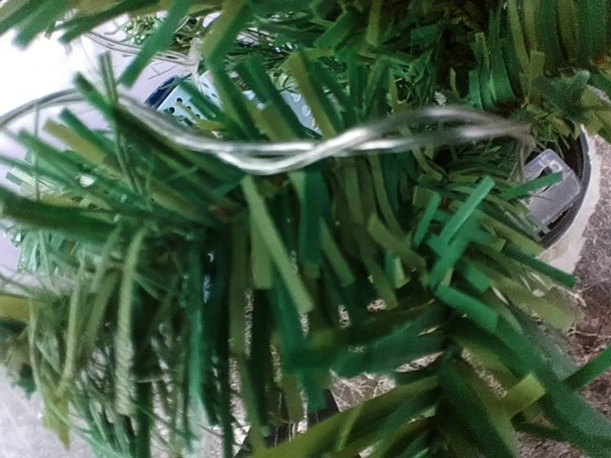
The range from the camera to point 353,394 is 0.153 m.
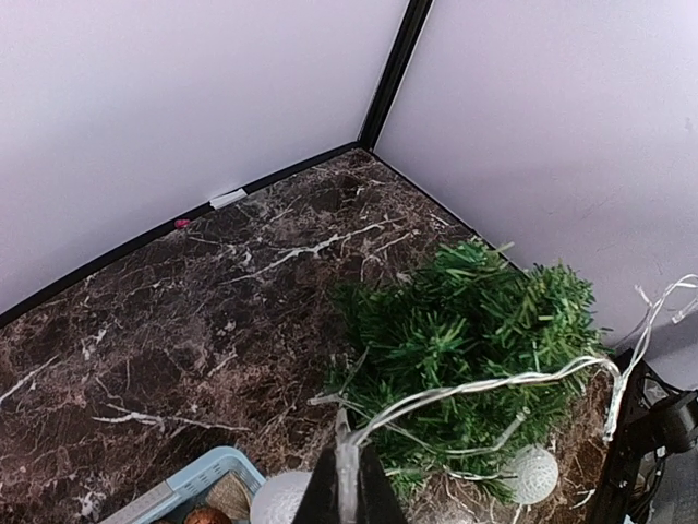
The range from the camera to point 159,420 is 0.332 m.
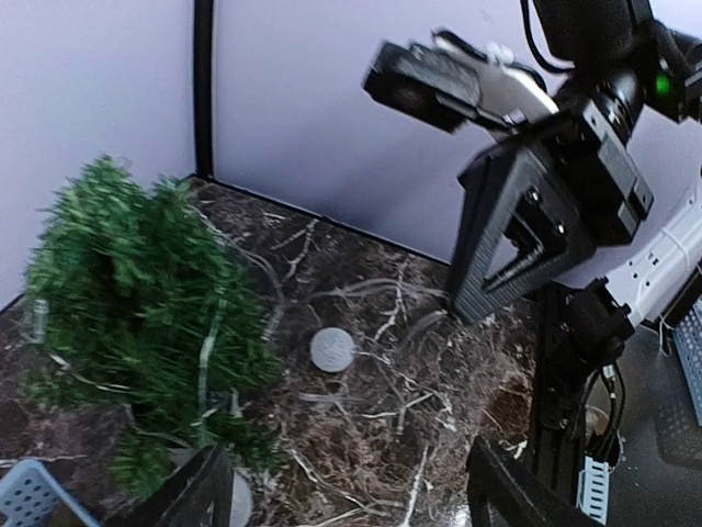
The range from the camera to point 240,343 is 0.212 m.
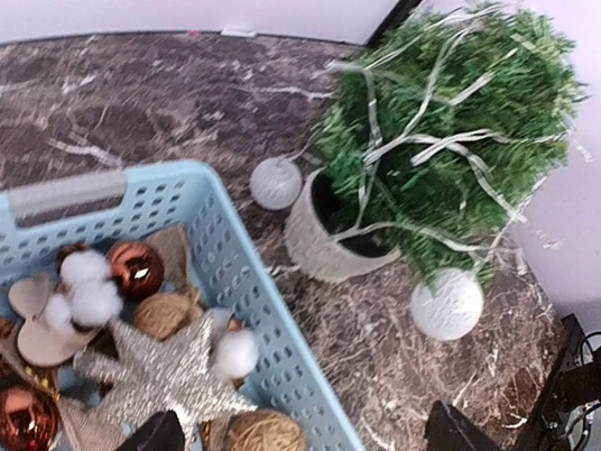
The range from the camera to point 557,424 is 0.420 m.
